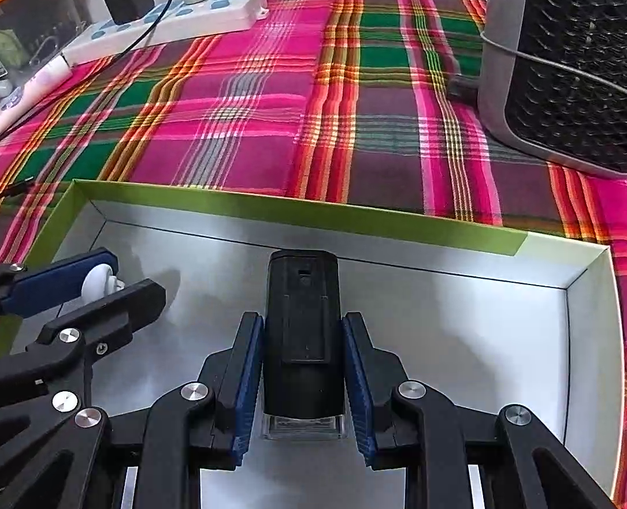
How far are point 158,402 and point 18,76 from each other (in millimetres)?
551

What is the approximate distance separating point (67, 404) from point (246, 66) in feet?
0.83

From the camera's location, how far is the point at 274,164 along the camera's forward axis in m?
0.18

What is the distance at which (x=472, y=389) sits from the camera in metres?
0.12

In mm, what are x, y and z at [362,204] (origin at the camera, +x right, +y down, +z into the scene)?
(23, -23, 165)

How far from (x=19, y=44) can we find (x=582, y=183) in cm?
63.9

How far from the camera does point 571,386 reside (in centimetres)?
10.3

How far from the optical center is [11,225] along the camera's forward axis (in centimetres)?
18.9

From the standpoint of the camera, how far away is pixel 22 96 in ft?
0.86

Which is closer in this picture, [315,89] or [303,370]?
[303,370]

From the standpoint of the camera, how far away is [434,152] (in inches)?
7.01

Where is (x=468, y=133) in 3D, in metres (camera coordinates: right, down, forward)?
(0.089, -0.068, 0.180)

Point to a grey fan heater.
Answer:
[583,60]

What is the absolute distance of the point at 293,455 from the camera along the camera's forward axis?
0.11 m

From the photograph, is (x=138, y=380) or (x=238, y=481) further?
(x=138, y=380)

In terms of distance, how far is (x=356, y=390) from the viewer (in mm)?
90

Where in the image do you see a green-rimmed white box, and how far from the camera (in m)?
(300, 207), 0.127 m

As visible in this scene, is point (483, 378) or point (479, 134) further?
point (479, 134)

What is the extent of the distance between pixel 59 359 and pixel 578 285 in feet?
0.59
